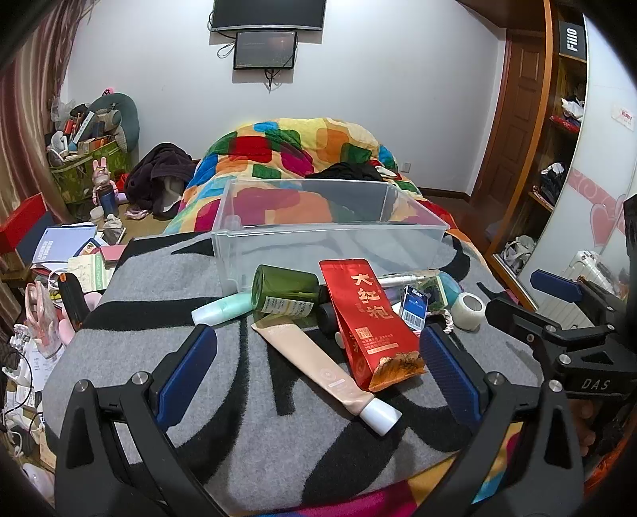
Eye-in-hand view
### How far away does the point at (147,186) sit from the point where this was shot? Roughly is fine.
About 76 cm

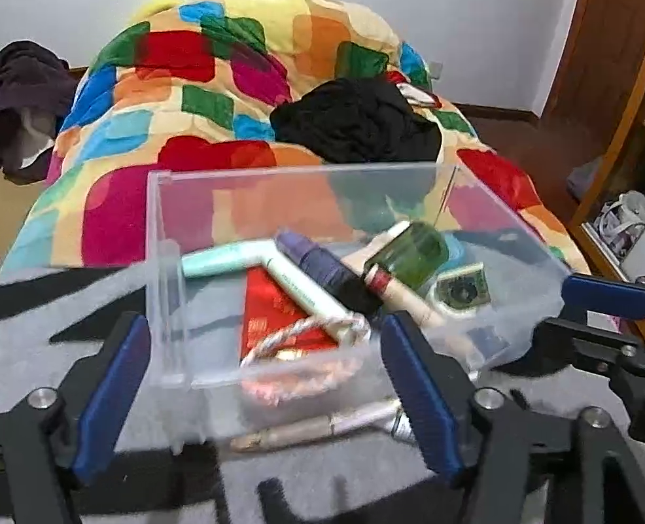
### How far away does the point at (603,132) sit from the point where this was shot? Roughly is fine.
About 169 cm

